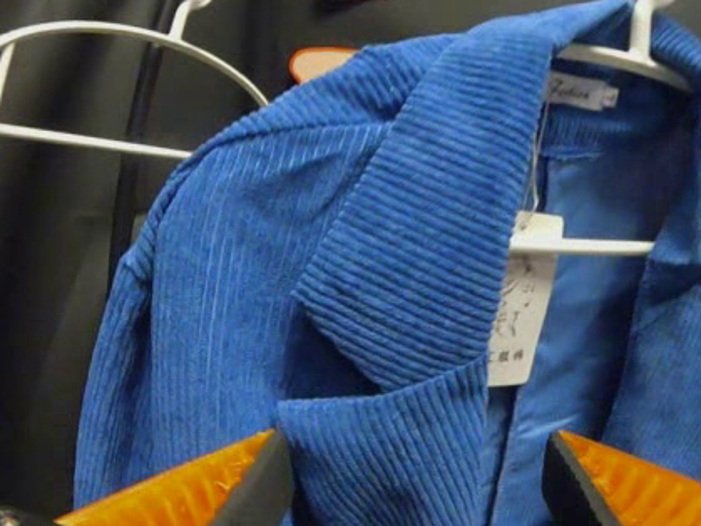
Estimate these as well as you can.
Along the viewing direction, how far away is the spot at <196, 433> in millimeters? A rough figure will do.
185 millimetres

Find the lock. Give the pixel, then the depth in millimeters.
I can't see the lock here.

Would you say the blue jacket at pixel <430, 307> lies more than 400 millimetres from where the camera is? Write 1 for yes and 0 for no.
0

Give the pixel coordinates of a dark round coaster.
This image doesn't seem to have a dark round coaster in it.

